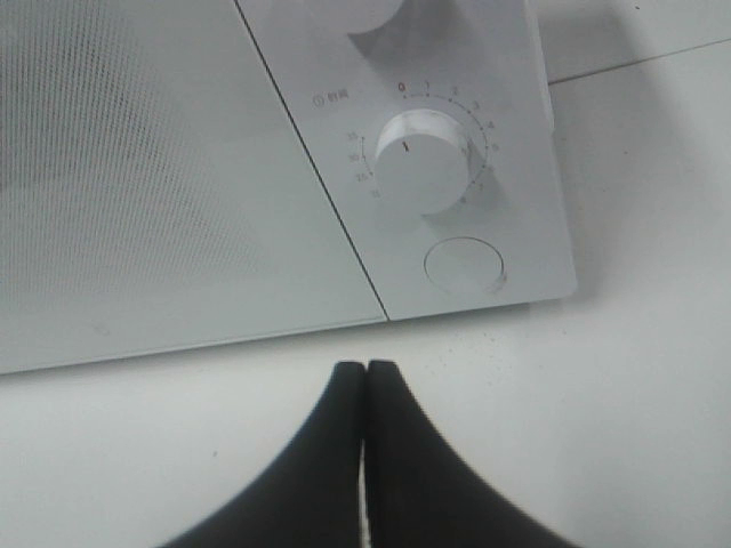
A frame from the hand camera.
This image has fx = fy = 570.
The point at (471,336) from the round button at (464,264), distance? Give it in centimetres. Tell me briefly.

Best guess: 5.1 centimeters.

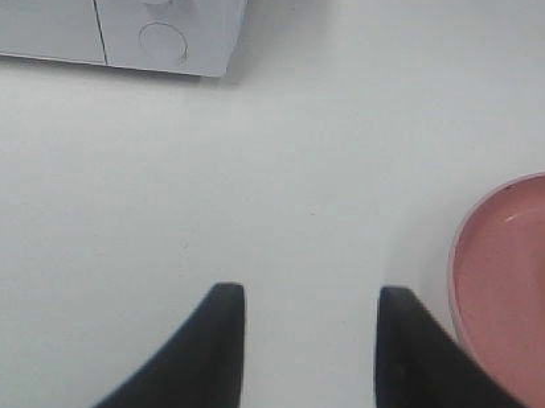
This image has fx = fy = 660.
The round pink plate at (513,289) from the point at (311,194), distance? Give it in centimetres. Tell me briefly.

Best guess: 13.9 centimeters.

